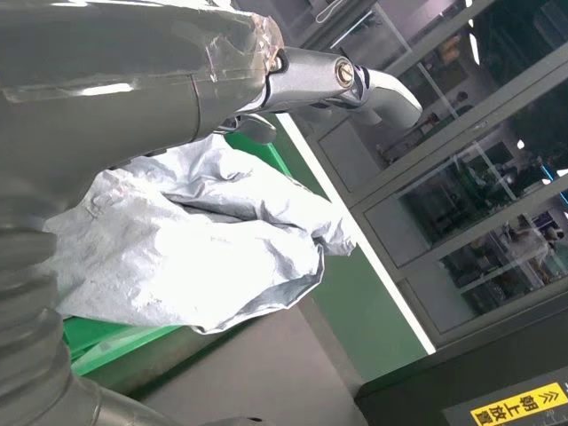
1. Which is nearer to us in this shot, the spot at [115, 271] or the spot at [239, 203]? Reply in plain English.
Weighing the spot at [115, 271] against the spot at [239, 203] for camera distance, the nearer is the spot at [115, 271].
2. What's the camera depth reading for the spot at [119, 273]? Reply in plain English.
The spot at [119, 273] appears at a camera distance of 182mm.
3. Could you estimate how far the spot at [171, 306] is from the camera? Reply in plain English.
The distance between the lens and the spot at [171, 306] is 187mm.
4. The spot at [149, 306] is how far from the camera? Reply in plain English.
The spot at [149, 306] is at a depth of 182mm.
5. From where this photo was taken, how far away is the spot at [133, 282]? Reply in plain English.
The camera depth at the spot at [133, 282] is 182mm.
6. How far would I have to move to get from the spot at [115, 271] to the spot at [133, 282] in a straight line? Reply in plain English.
The 3D distance between the spot at [115, 271] and the spot at [133, 282] comes to 10mm.
7. Checking: how far is the spot at [239, 203] from the spot at [171, 306]? Reply in plain English.
The distance of the spot at [239, 203] from the spot at [171, 306] is about 102mm.
